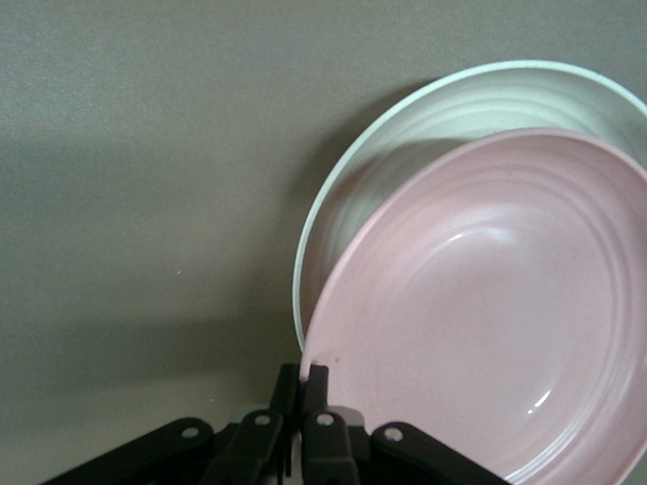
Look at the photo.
how far the spot at (411, 127) from point (529, 325)
Measure in cm. Just the number. Answer: 11
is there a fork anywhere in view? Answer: no, there isn't
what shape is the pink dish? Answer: it's round with a raised rim.
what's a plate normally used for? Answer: serving and eating food
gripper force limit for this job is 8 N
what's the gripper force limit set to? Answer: 8 N
